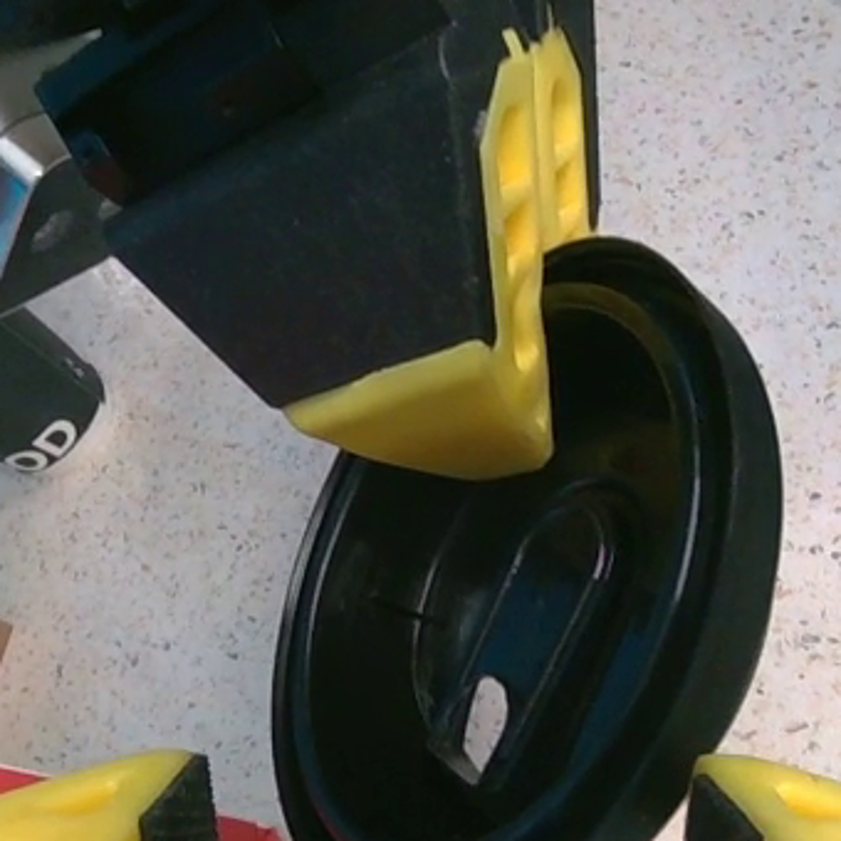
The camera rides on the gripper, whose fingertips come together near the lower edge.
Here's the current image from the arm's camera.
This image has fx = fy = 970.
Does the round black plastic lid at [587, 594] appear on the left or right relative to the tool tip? From what I can see, right.
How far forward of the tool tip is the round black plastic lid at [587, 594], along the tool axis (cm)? Approximately 4.0 centimetres.
